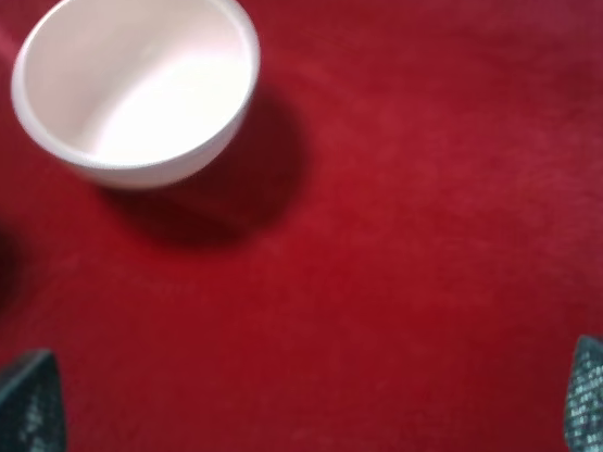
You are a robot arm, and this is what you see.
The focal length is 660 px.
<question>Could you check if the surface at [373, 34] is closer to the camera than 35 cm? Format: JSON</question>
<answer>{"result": false}</answer>
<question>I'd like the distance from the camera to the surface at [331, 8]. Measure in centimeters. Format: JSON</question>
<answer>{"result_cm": 53.3}</answer>
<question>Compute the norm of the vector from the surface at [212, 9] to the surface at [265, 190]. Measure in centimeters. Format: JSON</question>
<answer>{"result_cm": 12.7}</answer>
